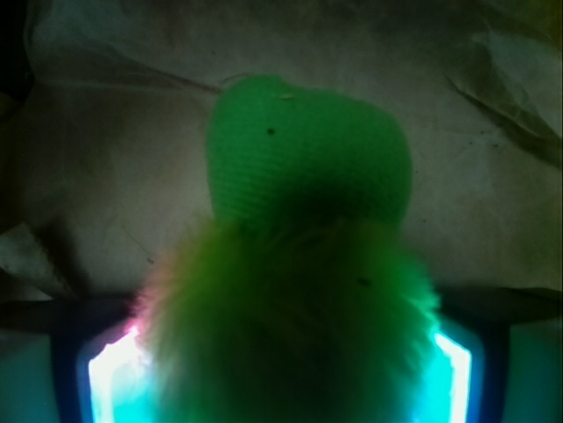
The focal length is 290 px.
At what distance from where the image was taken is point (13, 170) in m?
0.07

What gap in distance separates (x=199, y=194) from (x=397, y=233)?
0.153 ft

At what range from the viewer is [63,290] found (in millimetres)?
64

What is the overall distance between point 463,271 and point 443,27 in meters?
0.06

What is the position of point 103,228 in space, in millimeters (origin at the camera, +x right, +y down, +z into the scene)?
(-42, 3, 73)

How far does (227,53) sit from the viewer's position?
6.9 cm

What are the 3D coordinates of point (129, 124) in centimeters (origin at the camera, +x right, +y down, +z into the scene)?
(-3.5, -2.3, 7.1)

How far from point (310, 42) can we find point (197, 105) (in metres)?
0.03

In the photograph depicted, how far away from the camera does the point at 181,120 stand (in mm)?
73

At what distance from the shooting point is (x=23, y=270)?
0.06 metres

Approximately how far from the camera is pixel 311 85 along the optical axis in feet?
0.24

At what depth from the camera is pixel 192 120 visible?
0.07 metres

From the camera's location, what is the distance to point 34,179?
0.232 ft

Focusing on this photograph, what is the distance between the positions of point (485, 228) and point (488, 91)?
0.03 meters

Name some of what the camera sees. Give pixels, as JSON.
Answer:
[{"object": "green animal", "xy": [305, 264]}]
